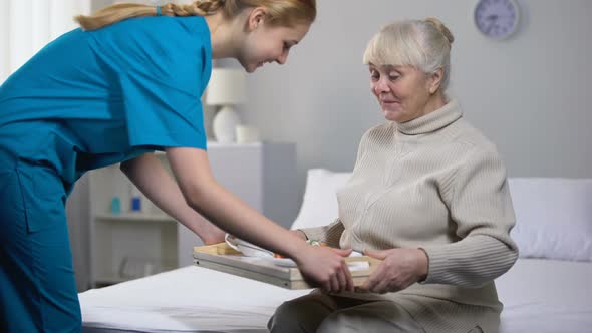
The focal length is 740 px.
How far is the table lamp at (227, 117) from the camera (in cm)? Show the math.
Edges: (227, 68), (223, 143)
Real size ≈ 40.3 cm
Size in pixels = √((227 - 223)² + (143 - 68)²) = 75 px
Depth = focal length × real size / size in pixels = 740 × 40.3 / 75 = 397.6 cm
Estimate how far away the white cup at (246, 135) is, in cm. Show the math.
Edges: (235, 134), (259, 134)
Real size ≈ 12.9 cm
Size in pixels = 259 - 235 = 24 px
Depth = focal length × real size / size in pixels = 740 × 12.9 / 24 = 397.8 cm
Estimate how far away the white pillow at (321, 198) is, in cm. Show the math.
Edges: (327, 169), (309, 227)
Real size ≈ 26.0 cm
Size in pixels = √((327 - 309)² + (227 - 169)²) = 61 px
Depth = focal length × real size / size in pixels = 740 × 26.0 / 61 = 315.4 cm
